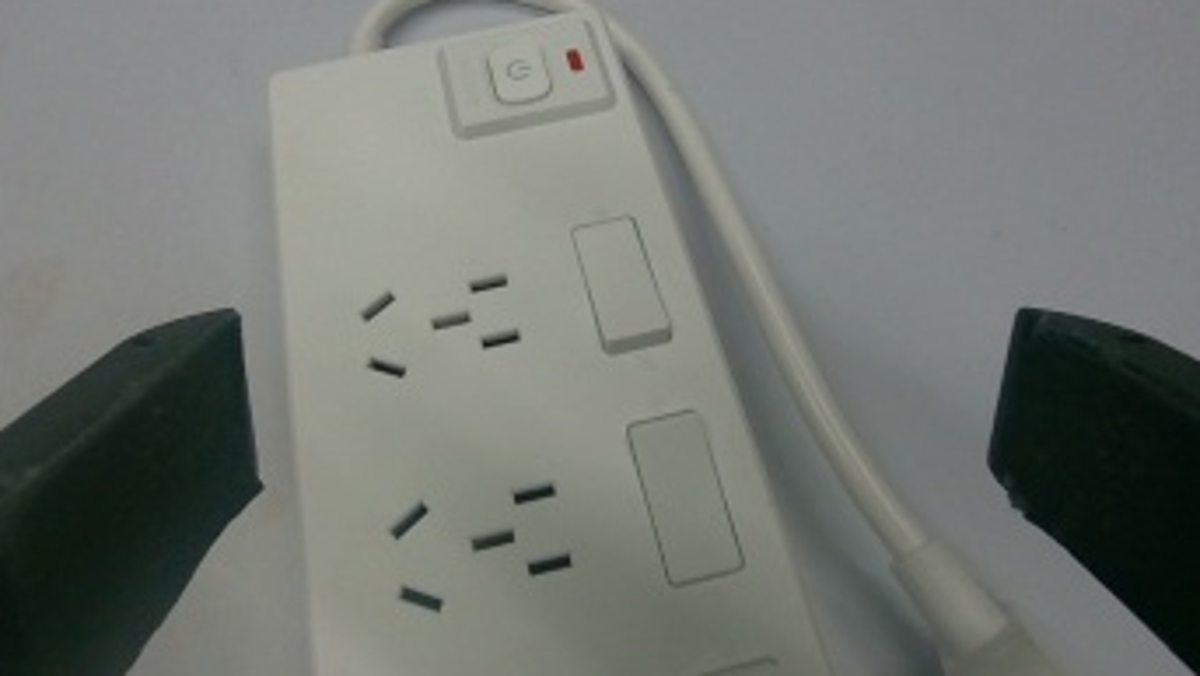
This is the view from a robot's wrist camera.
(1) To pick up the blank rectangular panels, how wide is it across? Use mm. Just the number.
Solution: 14
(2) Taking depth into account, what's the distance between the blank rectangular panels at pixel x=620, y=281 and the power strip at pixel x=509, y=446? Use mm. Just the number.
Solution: 40
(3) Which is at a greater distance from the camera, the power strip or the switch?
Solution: switch
